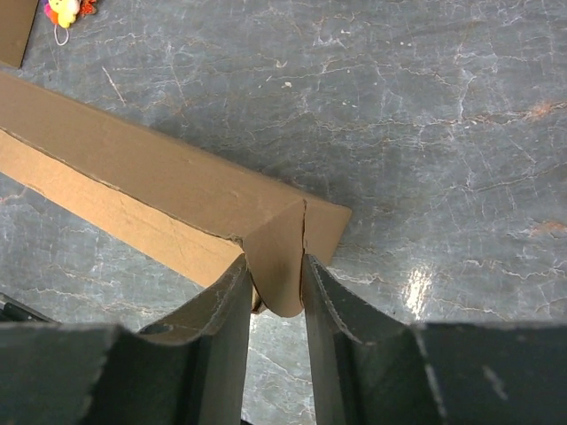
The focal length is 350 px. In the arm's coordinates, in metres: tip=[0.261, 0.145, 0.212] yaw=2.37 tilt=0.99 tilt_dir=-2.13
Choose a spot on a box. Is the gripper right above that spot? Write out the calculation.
Box: at (193, 210)
Spot straight below the gripper: (289, 260)
Gap right in the image ≈ -0.039 m
Gap up in the image ≈ 0.024 m
Image right, in the arm's axes = (cos(yaw), sin(yaw)) = (cos(2.37), sin(2.37)) = (-0.717, 0.697)
Image up, in the arm's axes = (-sin(yaw), cos(yaw)) = (-0.697, -0.717)
Move = gap right · image right + gap up · image up = -0.039 · (-0.717, 0.697) + 0.024 · (-0.697, -0.717) = (0.011, -0.044) m
Target = tip + move = (0.261, 0.145) + (0.011, -0.044) = (0.272, 0.101) m
Length of the move = √(0.011² + (-0.044)²) = 0.045 m
Lined up (within 0.02 m)? 0.045 ≥ 0.02, so no
